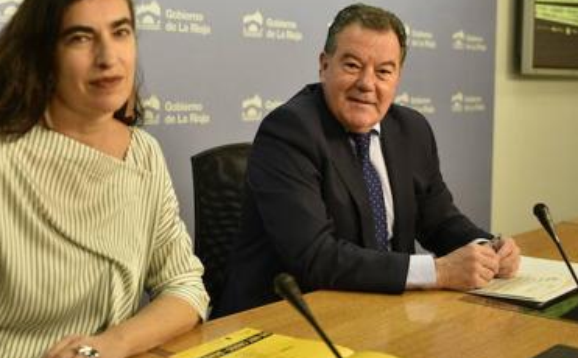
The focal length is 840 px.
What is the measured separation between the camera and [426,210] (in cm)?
243

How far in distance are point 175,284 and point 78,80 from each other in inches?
17.4

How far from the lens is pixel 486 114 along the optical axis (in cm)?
553

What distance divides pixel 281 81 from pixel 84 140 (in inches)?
95.7

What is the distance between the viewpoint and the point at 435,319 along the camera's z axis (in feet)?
5.38

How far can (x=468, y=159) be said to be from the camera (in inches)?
211

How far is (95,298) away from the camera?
5.04 feet

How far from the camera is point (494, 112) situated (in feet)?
18.5

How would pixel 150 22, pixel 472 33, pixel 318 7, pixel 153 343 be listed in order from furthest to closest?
pixel 472 33 → pixel 318 7 → pixel 150 22 → pixel 153 343

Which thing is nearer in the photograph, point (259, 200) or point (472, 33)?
point (259, 200)

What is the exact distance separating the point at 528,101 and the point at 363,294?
4.59 metres

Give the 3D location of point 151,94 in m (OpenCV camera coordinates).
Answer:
(-0.55, -0.34, 3.32)

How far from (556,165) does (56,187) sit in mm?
5623

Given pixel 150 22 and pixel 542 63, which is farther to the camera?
pixel 542 63

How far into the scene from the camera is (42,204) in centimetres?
145

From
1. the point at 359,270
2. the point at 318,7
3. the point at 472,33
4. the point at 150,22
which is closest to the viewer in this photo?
the point at 359,270

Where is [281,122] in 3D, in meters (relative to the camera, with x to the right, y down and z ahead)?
(-0.02, -0.14, 2.13)

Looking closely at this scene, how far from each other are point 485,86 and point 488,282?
3767 mm

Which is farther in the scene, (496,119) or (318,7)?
(496,119)

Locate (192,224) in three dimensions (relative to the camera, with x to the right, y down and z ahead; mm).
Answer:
(-408, 194, 3532)

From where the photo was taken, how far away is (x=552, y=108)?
21.0ft

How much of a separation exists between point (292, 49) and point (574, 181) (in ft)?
12.0

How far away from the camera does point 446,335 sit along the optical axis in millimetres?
1546
